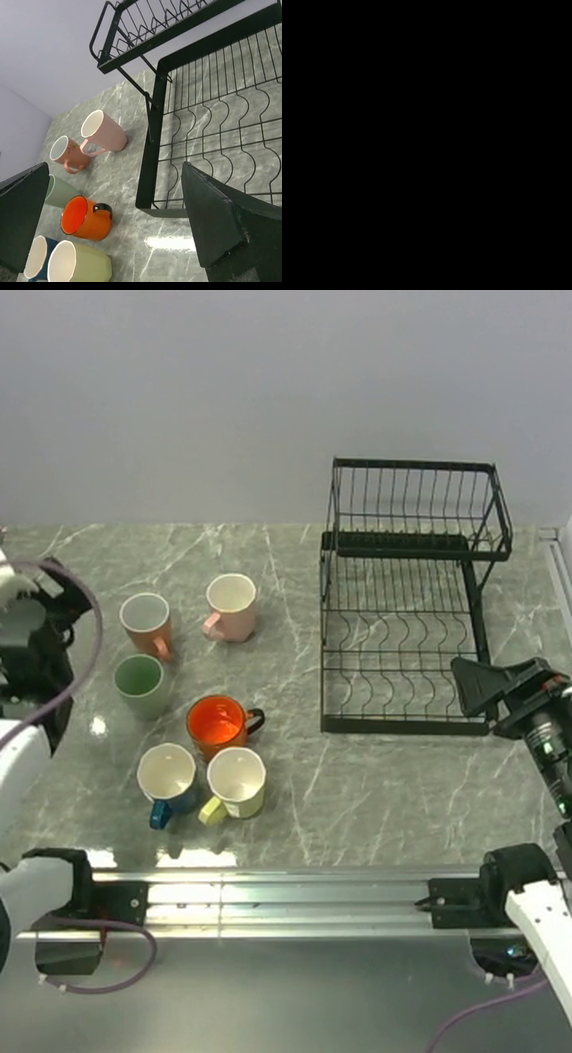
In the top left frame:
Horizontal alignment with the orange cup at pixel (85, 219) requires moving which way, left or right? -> The answer is left.
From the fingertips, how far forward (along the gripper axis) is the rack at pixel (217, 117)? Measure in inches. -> 10.6 in ahead.
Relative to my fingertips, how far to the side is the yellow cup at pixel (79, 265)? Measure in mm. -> Approximately 70 mm to the left.
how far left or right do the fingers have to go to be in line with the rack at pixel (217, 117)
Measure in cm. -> Just about 20.7 cm to the right.
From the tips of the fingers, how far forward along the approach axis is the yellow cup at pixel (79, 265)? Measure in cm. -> Roughly 0.8 cm ahead of the tips.
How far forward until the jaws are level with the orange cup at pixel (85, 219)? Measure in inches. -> 3.9 in along the approach axis.
